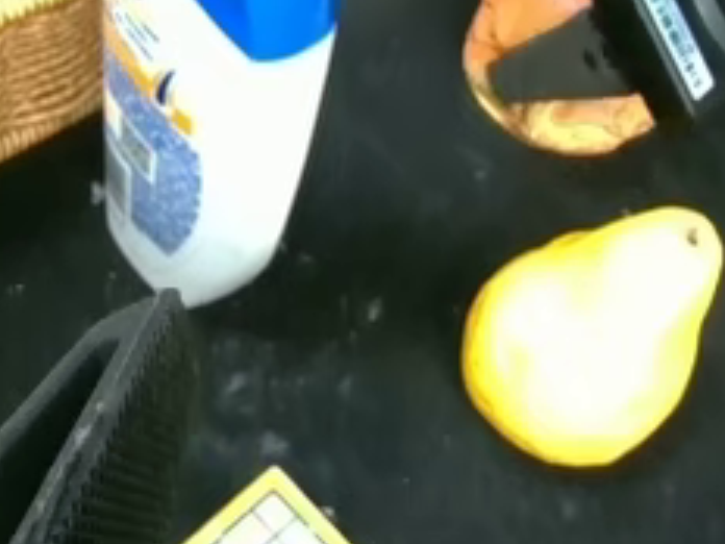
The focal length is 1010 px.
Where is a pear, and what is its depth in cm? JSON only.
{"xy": [589, 311], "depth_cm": 28.0}
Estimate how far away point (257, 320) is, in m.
0.31
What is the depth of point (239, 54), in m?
0.19
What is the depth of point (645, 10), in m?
0.27
